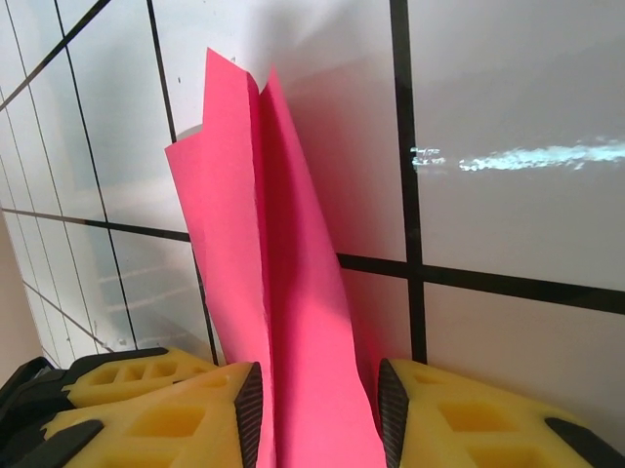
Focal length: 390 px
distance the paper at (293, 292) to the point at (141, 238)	120 mm
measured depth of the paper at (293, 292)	107 mm
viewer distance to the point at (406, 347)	93 mm
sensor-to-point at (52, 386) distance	150 mm
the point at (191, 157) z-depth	136 mm
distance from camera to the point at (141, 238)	194 mm
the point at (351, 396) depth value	105 mm
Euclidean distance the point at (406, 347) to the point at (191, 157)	96 mm
